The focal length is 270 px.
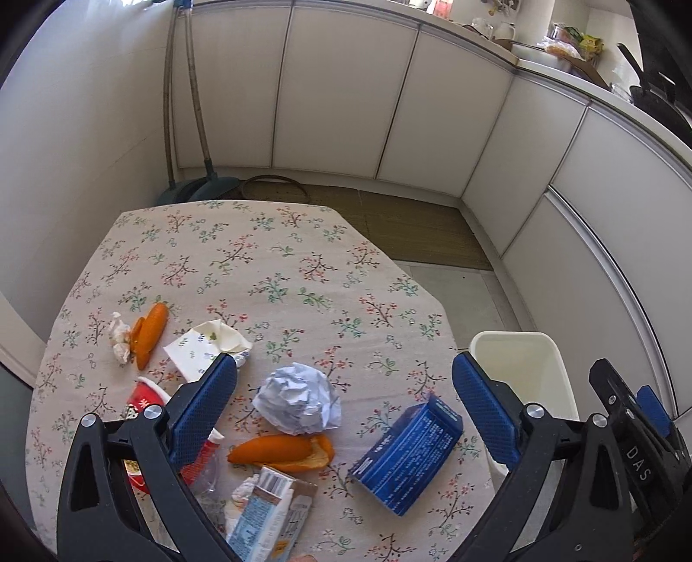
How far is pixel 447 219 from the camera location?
1.089 metres

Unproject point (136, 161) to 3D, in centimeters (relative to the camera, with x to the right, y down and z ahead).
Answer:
(-63.0, -36.3, 55.3)

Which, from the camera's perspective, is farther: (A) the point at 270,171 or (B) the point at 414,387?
(A) the point at 270,171

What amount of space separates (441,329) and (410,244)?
1.949 ft

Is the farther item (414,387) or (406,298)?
(406,298)

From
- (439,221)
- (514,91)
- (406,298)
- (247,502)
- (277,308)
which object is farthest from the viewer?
(439,221)

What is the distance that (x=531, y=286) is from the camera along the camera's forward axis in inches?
27.01

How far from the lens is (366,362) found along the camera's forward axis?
31.0cm

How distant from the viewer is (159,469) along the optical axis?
41 mm

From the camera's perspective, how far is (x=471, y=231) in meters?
1.076

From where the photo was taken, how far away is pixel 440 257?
35.71 inches

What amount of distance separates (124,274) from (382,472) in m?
0.431

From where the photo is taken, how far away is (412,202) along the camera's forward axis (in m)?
1.114

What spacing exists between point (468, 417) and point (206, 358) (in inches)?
12.32

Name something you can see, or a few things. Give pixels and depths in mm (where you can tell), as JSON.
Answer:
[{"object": "crumpled paper ball", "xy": [296, 399], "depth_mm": 196}, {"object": "red wrapper", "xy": [144, 395], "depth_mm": 160}, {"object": "small carton", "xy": [267, 513]}, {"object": "folded napkin", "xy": [206, 346], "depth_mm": 255}, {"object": "blue box", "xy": [406, 448], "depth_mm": 213}, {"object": "bin", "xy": [518, 368], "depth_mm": 439}]

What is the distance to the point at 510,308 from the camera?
816mm

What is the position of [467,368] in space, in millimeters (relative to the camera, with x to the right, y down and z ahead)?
(47, 34, 92)

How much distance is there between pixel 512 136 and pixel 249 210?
91.8cm
